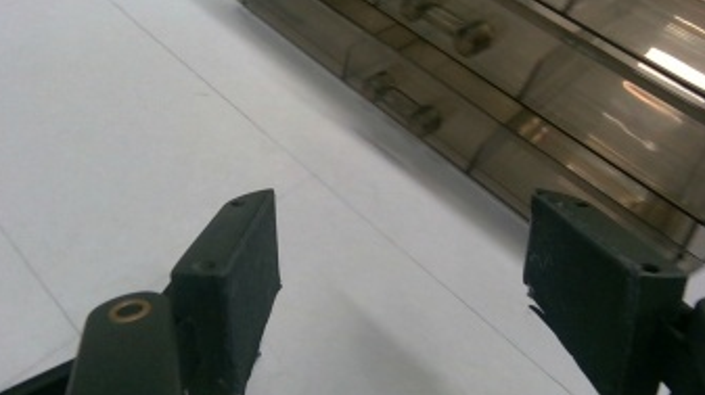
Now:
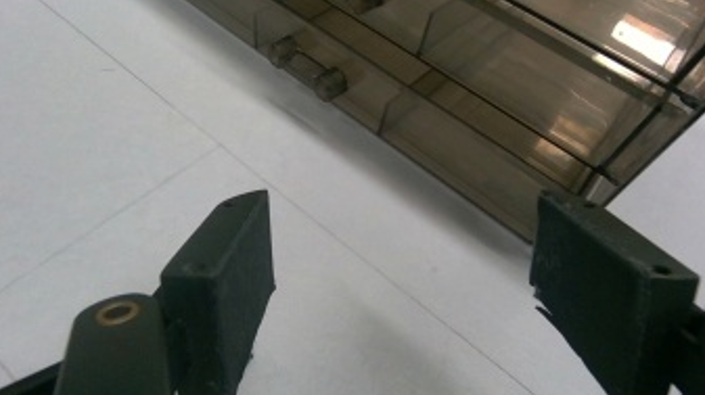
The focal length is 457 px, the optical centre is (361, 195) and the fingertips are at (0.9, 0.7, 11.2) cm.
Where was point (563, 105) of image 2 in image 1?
[672, 156]
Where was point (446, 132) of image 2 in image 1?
[538, 174]
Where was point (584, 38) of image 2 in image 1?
[704, 93]
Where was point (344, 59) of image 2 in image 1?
[439, 98]
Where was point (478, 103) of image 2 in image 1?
[576, 148]
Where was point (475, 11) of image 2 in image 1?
[588, 60]
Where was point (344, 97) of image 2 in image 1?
[435, 134]
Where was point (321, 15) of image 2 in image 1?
[407, 48]
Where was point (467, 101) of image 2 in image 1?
[565, 145]
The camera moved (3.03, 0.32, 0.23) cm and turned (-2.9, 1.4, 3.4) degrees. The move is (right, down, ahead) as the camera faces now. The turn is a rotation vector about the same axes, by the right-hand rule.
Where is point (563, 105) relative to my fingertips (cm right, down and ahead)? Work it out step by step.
Same point in image 1: (672, 156)
Lens distortion: small
With the camera's turn undone = (672, 156) rotated by (2.9, -1.4, -3.4) degrees = (654, 115)
Shift in x = 654 − 563 = 91 px
Pixels from centre = 654 − 361 = 293 px
Depth = (focal length × move right − pixels from centre × move ahead) / shift = (457 × 3.03 − 293 × 0.23) / 91 = (1384.71 − 67.39) / 91 = 1317.32 / 91 = 14.5 cm
Right of the camera = (x − centre x) × depth / focal length = (563 − 361) × 14.5 / 457 = 6.4 cm
Down from the camera = (y − centre y) × depth / focal length = (105 − 195) × 14.5 / 457 = -2.9 cm
From the fingertips = (right, down, depth) − fingertips = (6.4, -2.9, 14.5) − (0.9, 0.7, 11.2) = (5.5, -3.6, 3.3) cm
If I closed now, would that point be between the fingertips? no
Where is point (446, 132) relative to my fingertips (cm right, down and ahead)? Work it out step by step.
Same point in image 1: (538, 174)
Lens distortion: small
With the camera's turn undone = (538, 174) rotated by (2.9, -1.4, -3.4) degrees = (524, 141)
Shift in x = 524 − 446 = 78 px
Pixels from centre = 524 − 361 = 163 px
Depth = (focal length × move right − pixels from centre × move ahead) / shift = (457 × 3.03 − 163 × 0.23) / 78 = (1384.71 − 37.49) / 78 = 1347.22 / 78 = 17.3 cm
Right of the camera = (x − centre x) × depth / focal length = (446 − 361) × 17.3 / 457 = 3.2 cm
Down from the camera = (y − centre y) × depth / focal length = (132 − 195) × 17.3 / 457 = -2.4 cm
From the fingertips = (right, down, depth) − fingertips = (3.2, -2.4, 17.3) − (0.9, 0.7, 11.2) = (2.3, -3.1, 6.1) cm
If I closed now, would that point be between the fingertips? no
